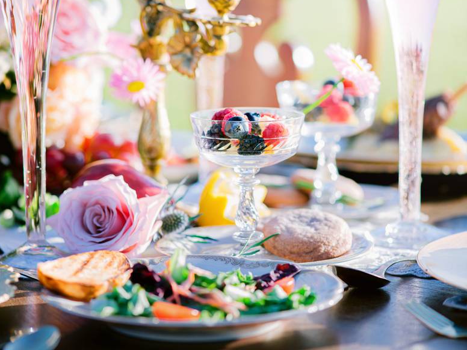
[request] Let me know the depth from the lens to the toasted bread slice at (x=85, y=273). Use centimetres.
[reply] about 91.9 cm
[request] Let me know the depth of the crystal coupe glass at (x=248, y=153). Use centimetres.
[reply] about 102.7 cm
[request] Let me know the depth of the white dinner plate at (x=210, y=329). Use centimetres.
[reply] about 84.8 cm
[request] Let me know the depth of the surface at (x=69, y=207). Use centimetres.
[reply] about 108.1 cm
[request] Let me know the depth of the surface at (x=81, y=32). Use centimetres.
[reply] about 137.0 cm
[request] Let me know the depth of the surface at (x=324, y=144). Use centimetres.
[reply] about 132.2 cm
